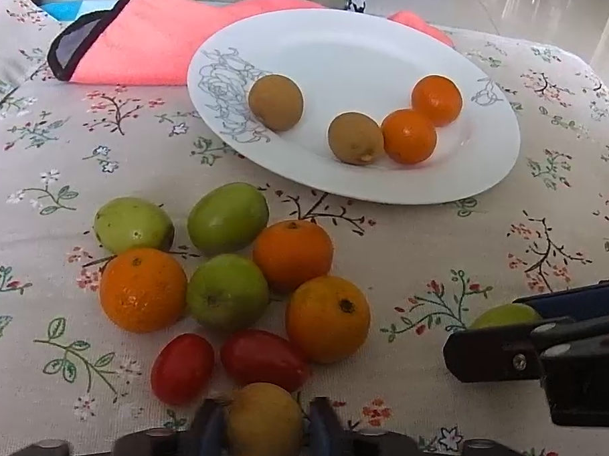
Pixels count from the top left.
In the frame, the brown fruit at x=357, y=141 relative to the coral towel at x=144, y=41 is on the right.
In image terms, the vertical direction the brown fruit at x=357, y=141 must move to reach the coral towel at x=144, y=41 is up.
